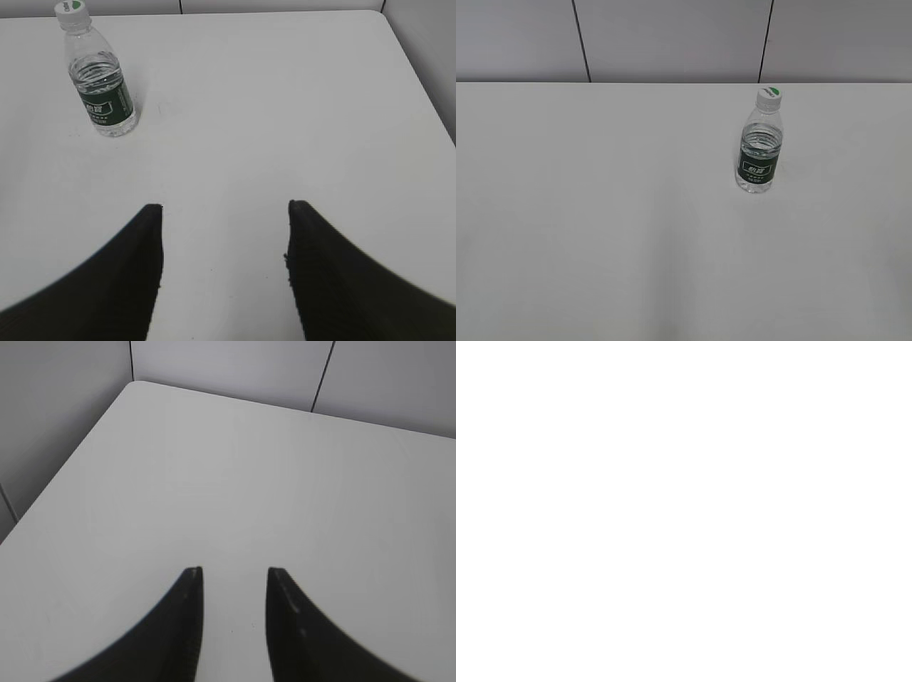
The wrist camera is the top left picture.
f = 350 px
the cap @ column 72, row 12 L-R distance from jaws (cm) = left by 13.8
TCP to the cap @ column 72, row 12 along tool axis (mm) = 258
